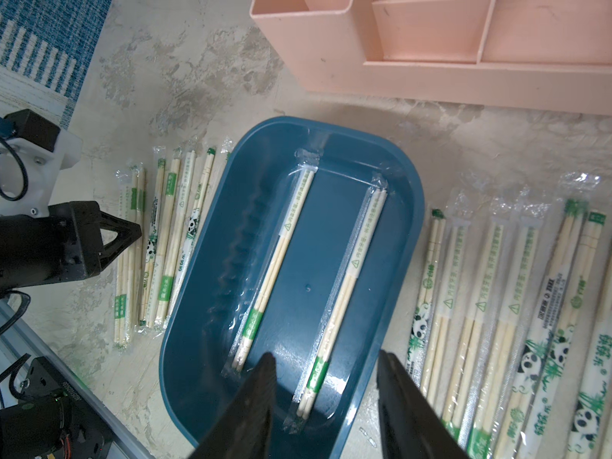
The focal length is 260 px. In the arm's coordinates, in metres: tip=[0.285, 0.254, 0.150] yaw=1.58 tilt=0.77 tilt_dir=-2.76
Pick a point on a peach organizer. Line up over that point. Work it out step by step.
Peach organizer: pixel (586, 56)
Spot straight below the gripper: (366, 343)
Error right in the image ≈ 0.144 m
Error up in the image ≈ 0.166 m
Image right, in the arm's axes = (cos(yaw), sin(yaw)) = (cos(1.58), sin(1.58)) = (-0.009, 1.000)
Image up, in the arm's axes = (-sin(yaw), cos(yaw)) = (-1.000, -0.009)
Move = error right × image right + error up × image up = 0.144 × (-0.009, 1.000) + 0.166 × (-1.000, -0.009) = (-0.167, 0.143) m
Target = tip + move = (0.285, 0.254) + (-0.167, 0.143) = (0.118, 0.397) m
Length of the move = √((-0.167)² + 0.143²) = 0.220 m
Lined up to begin with (within 0.02 m)? 0.220 ≥ 0.02, so no
